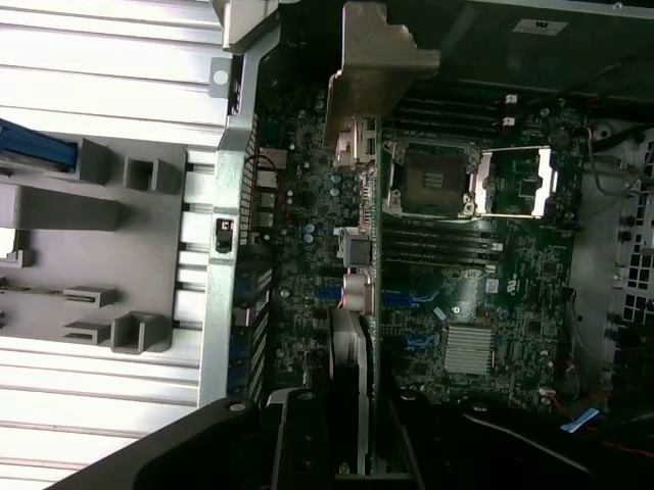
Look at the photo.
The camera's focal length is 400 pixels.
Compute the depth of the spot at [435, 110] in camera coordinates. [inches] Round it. 15 inches
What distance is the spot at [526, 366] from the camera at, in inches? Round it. 15 inches
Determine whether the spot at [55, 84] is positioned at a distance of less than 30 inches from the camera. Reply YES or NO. YES
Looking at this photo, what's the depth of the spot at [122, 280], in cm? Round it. 40 centimetres
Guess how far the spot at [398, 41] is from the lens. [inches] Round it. 4 inches
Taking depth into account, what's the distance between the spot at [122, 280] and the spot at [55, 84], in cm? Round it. 21 centimetres
